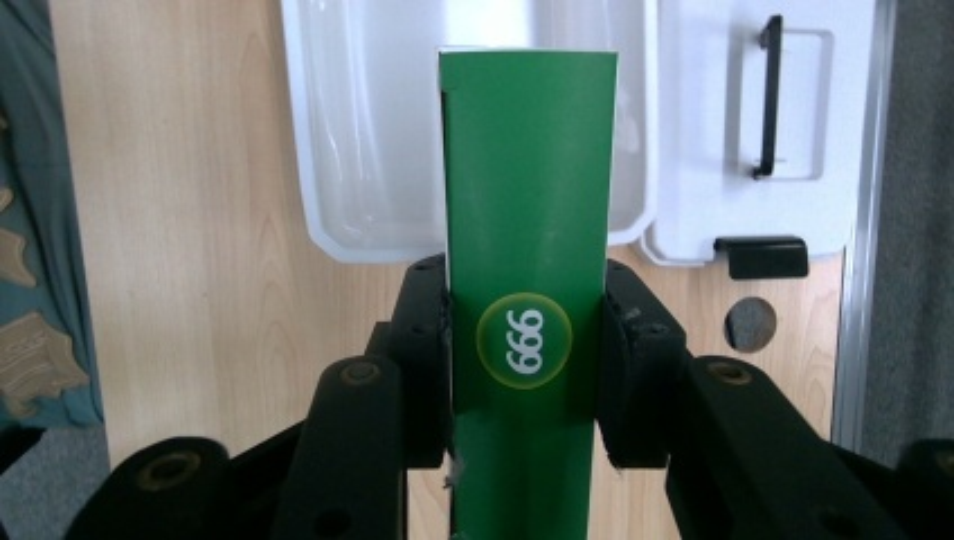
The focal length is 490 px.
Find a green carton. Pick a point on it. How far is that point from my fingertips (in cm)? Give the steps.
Where the fingertips would meet: pixel (514, 298), depth ≈ 11.2 cm
Green carton: pixel (527, 97), depth ≈ 7.9 cm
Ahead = object depth − fingertip depth = 7.9 − 11.2 = -3.3 cm
Right of the fingertips ≈ 0.0 cm
Down from the fingertips ≈ -3.4 cm
Straight-line distance = √(ahead² + right² + down²) = √((-3.3)² + 0.0² + (-3.4)²) = 4.7 cm
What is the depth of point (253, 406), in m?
0.37
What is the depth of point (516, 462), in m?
0.10
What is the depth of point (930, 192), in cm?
104.5
